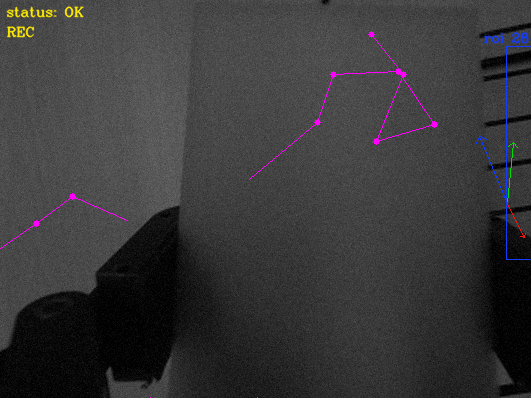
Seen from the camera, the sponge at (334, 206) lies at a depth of 7 cm.
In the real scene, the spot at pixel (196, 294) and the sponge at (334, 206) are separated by 3 cm, point to point.
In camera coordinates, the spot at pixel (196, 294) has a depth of 7 cm.
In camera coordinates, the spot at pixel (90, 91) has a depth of 20 cm.
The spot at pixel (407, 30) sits 7 cm from the camera.
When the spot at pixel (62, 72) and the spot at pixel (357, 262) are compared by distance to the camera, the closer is the spot at pixel (357, 262).
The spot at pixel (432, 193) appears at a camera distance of 7 cm.
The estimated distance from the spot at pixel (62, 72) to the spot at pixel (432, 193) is 21 cm.
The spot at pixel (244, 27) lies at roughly 7 cm from the camera.
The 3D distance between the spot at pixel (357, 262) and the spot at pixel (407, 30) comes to 5 cm.
